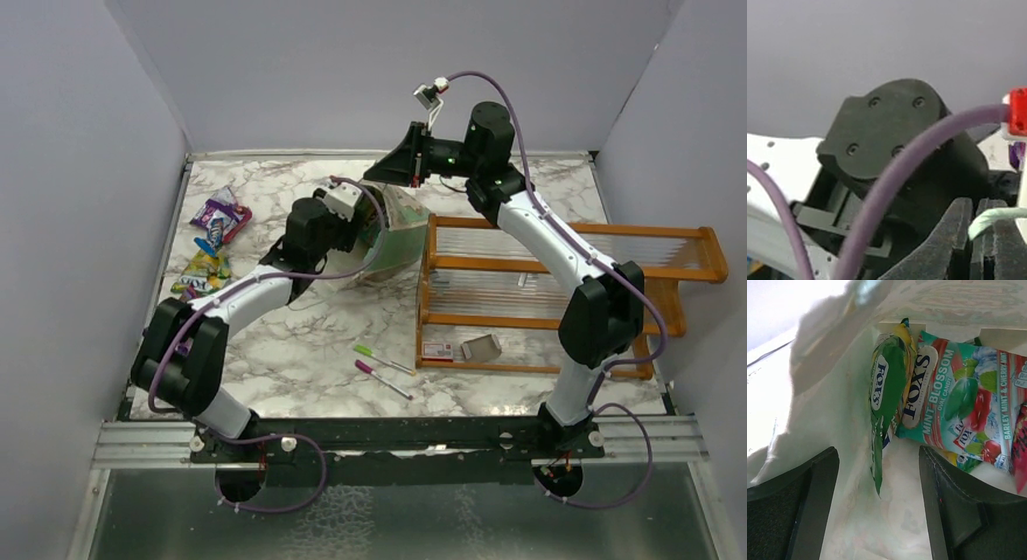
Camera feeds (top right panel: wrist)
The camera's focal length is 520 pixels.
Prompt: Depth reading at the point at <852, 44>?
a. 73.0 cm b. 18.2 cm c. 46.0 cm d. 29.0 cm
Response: a. 73.0 cm

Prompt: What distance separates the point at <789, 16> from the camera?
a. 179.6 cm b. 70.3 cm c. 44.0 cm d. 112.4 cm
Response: b. 70.3 cm

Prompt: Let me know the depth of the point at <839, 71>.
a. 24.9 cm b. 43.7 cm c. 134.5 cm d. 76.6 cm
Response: d. 76.6 cm

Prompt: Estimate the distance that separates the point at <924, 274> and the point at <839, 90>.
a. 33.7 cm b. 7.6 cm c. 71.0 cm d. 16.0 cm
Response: c. 71.0 cm

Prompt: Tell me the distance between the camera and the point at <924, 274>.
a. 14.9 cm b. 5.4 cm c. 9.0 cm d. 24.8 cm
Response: c. 9.0 cm

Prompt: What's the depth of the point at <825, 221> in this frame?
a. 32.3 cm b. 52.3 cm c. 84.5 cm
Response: a. 32.3 cm

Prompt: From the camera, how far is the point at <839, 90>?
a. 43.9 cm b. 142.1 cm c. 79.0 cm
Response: c. 79.0 cm

